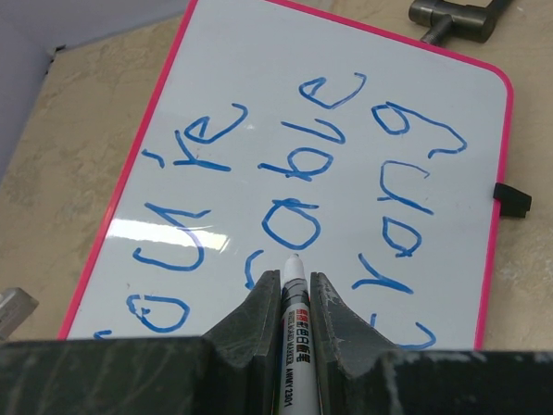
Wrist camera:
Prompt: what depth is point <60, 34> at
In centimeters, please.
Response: Approx. 84.0 centimeters.

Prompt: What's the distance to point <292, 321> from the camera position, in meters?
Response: Approx. 0.110 meters.

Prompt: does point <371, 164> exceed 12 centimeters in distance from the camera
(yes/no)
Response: Yes.

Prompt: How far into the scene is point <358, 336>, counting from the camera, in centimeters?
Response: Approx. 8.4 centimeters.

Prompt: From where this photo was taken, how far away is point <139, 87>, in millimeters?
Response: Approx. 650 millimeters.

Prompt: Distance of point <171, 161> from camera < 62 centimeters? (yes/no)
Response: Yes.

